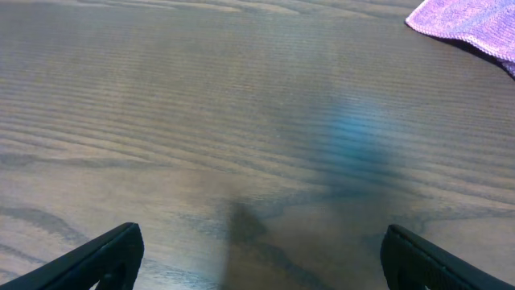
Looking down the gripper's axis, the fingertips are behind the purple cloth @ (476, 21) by 0.19 m.
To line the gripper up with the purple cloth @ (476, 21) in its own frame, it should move 0.20 m right and 0.07 m up.
